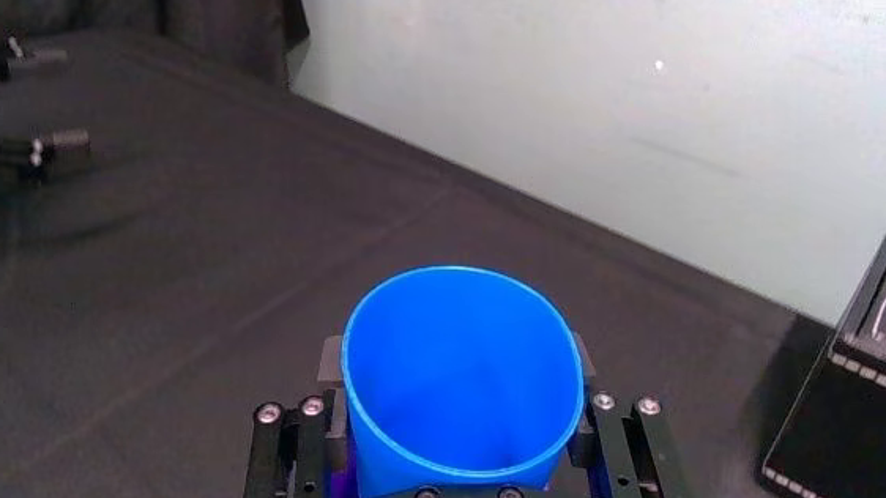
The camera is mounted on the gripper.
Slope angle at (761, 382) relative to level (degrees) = 0
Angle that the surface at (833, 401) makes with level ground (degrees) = 88
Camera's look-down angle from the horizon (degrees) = 36
